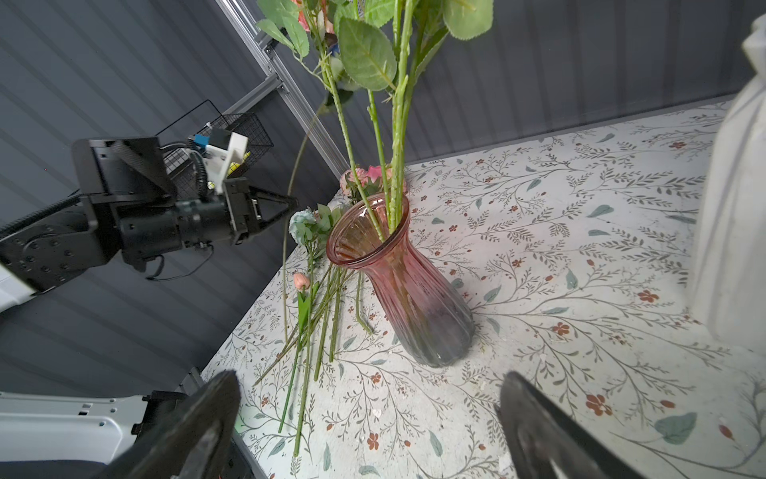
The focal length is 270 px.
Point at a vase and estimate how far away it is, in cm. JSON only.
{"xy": [427, 310], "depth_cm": 30.3}
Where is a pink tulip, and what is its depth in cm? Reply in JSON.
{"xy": [301, 280], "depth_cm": 64.3}
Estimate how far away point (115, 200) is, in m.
0.28
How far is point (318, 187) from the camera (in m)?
0.96
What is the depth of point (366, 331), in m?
0.47
